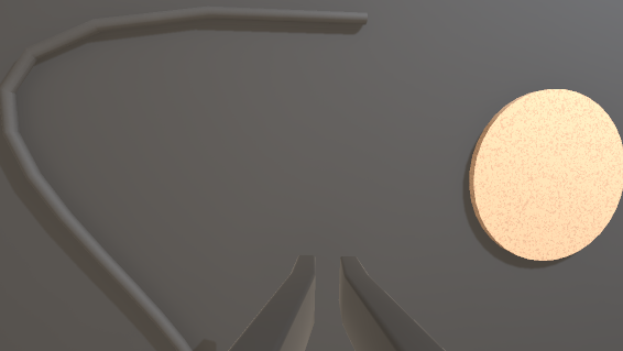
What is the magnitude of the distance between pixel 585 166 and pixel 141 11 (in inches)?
9.90

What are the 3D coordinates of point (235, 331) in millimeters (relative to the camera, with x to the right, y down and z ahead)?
(-40, 82, 165)

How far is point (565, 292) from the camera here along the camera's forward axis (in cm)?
19.3

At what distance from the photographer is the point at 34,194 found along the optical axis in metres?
0.145

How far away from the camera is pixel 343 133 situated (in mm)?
164

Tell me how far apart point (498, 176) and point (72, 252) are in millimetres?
222

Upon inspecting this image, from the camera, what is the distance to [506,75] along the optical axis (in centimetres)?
17.5

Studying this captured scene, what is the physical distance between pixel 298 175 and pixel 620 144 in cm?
19.2

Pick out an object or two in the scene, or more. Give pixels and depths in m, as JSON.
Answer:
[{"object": "coaster", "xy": [547, 174], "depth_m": 0.179}]

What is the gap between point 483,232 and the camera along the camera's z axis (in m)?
0.181

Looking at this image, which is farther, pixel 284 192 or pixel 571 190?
pixel 571 190

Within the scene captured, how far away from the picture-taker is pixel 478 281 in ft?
0.602

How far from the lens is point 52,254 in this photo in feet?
0.487

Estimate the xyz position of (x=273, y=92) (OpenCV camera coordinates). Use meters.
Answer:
(-0.019, -0.041, 0.157)

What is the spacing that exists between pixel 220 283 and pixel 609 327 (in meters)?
0.244

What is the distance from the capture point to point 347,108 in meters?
0.163
